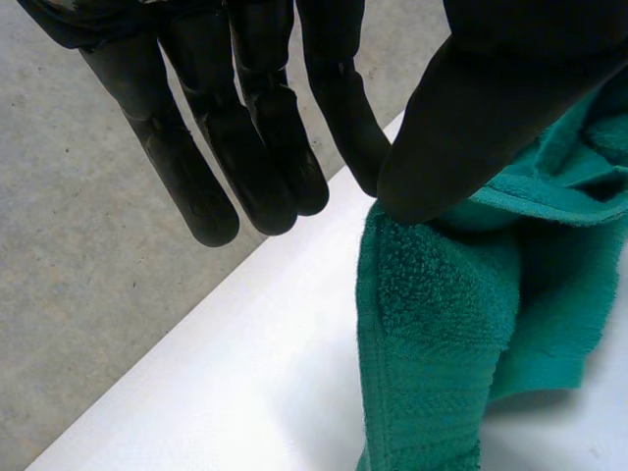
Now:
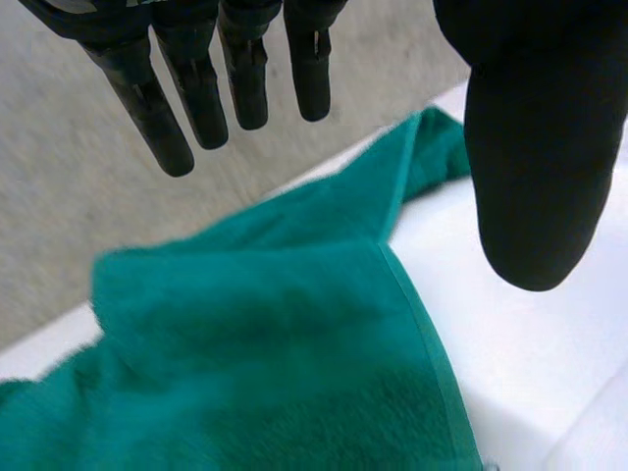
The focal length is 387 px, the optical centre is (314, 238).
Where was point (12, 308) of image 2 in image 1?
[90, 371]
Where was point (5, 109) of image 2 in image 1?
[53, 215]
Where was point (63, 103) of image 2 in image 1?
[95, 198]
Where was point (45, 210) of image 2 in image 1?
[99, 287]
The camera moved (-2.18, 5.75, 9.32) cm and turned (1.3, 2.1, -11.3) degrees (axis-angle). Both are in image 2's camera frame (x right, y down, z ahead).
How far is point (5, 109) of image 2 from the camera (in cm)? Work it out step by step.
Same point in image 1: (53, 215)
Lens distortion: small
Without the rotation = (53, 215) rotated by (-1.3, -2.1, 11.3) degrees = (42, 170)
Disparity in y = 170 - 109 = 61 px
Pixels from centre = 170 - 238 = -68 px
Depth = (focal length * move down - pixels from centre * move ahead) / disparity = (387 * 5.75 - (-68) * 9.32) / 61 = (2225.25 - (-633.76)) / 61 = 2859.01 / 61 = 46.9 cm
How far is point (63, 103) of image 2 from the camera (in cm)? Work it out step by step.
Same point in image 1: (95, 198)
Lens distortion: small
Without the rotation = (95, 198) rotated by (-1.3, -2.1, 11.3) degrees = (88, 162)
Disparity in y = 162 - 103 = 59 px
Pixels from centre = 162 - 238 = -76 px
Depth = (focal length * move down - pixels from centre * move ahead) / disparity = (387 * 5.75 - (-76) * 9.32) / 59 = (2225.25 - (-708.32)) / 59 = 2933.57 / 59 = 49.7 cm
